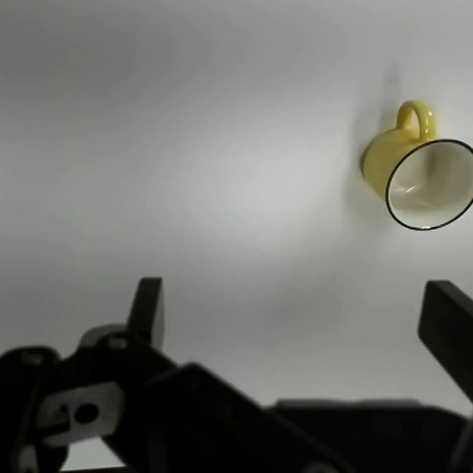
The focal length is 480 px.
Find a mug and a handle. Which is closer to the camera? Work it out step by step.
Mug: pixel (422, 168), depth ≈ 55.7 cm
Handle: pixel (414, 106), depth ≈ 47.6 cm
Compare the depths: 47.6 < 55.7
Closer: handle
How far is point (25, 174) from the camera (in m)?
0.54
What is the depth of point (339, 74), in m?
0.51
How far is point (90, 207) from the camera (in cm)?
56.0
